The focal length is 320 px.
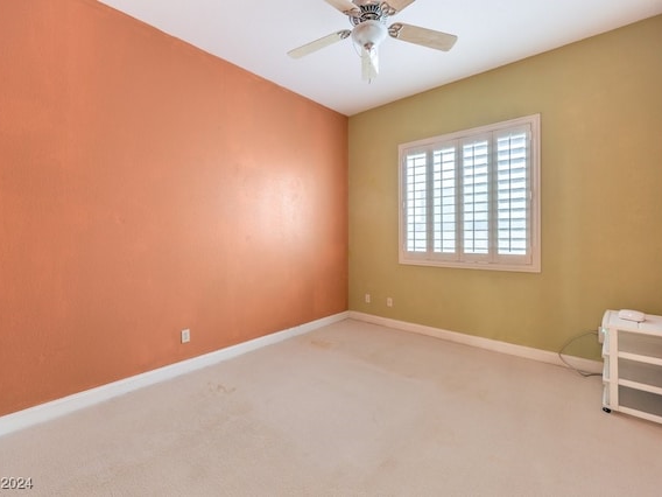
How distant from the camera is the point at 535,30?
2.55 meters

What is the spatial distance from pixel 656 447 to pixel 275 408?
2252 millimetres

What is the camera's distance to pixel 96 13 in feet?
7.62

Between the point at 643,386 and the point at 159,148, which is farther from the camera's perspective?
the point at 159,148

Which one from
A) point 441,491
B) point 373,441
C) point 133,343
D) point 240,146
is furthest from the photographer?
point 240,146

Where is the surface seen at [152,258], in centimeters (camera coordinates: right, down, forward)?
(-147, 8, 264)

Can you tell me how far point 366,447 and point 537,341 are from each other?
214cm

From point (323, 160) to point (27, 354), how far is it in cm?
335

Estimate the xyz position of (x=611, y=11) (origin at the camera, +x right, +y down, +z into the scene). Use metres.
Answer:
(2.11, -1.78, 2.31)

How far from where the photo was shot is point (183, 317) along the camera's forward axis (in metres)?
2.84

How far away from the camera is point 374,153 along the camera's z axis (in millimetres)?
4232

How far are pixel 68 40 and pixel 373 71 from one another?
213 centimetres

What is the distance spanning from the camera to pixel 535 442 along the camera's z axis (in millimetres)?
1772

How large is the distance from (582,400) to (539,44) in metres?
2.95

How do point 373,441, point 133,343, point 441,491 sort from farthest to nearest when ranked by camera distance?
1. point 133,343
2. point 373,441
3. point 441,491

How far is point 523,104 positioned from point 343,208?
240 centimetres

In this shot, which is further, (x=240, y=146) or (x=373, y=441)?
(x=240, y=146)

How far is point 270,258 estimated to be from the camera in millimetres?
3563

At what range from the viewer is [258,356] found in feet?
10.4

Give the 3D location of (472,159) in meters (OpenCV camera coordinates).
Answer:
(1.49, -0.94, 3.27)

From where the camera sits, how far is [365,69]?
2363 millimetres

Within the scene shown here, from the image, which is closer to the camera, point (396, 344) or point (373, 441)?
point (373, 441)

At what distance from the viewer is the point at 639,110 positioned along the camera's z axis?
244cm
